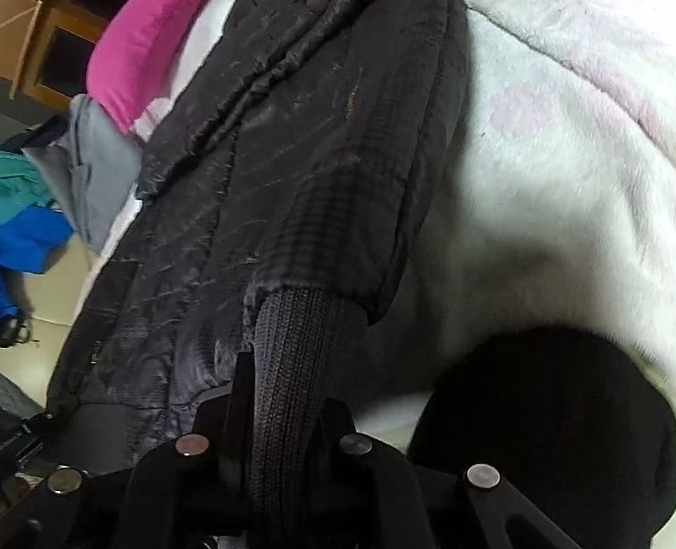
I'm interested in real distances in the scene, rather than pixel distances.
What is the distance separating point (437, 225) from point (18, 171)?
1062 millimetres

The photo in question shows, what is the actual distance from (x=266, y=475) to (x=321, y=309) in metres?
0.045

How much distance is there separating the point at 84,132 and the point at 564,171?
3.327 ft

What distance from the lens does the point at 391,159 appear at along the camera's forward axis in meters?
0.139

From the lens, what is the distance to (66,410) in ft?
1.141

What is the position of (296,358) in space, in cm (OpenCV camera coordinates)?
(-1.0, 2.1, 10.0)

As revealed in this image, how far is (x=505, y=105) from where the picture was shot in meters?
0.193

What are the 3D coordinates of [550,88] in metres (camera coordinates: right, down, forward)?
(0.110, -0.089, 0.173)

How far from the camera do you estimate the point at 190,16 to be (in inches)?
24.83

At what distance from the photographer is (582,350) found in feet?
0.445

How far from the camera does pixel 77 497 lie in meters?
0.059

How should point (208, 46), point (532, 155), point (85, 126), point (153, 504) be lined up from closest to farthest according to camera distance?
1. point (153, 504)
2. point (532, 155)
3. point (208, 46)
4. point (85, 126)

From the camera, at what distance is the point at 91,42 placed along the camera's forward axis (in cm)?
87.1

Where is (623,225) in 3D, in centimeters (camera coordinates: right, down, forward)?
(11.6, -1.7, 13.7)

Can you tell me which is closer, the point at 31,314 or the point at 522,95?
the point at 522,95

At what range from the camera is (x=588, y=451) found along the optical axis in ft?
0.384

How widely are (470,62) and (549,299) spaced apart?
5.76 inches

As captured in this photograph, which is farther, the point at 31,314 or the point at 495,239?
the point at 31,314

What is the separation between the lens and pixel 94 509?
62 mm

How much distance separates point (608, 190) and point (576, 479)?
0.112m

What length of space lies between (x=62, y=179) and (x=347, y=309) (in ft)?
3.330

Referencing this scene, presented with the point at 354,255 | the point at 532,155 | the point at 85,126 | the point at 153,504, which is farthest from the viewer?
the point at 85,126

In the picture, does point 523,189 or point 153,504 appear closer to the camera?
point 153,504
